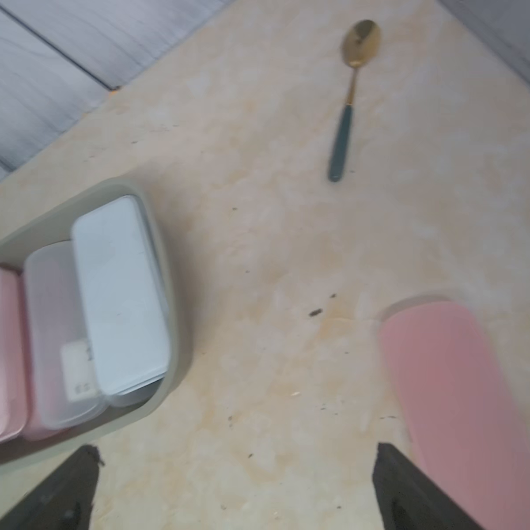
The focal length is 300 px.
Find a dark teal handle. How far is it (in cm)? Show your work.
Position in the image: (341, 142)
Opposite edges: (333, 181), (348, 104)
Span in pixels = √((348 - 333)² + (181 - 104)²) = 78 px
Physical span ≈ 8.9 cm
Distance from the camera = focal length · physical span / span in pixels = 300 · 8.9 / 78 = 34.2 cm
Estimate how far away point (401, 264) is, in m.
0.282
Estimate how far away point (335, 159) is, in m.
0.318
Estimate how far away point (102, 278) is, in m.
0.325
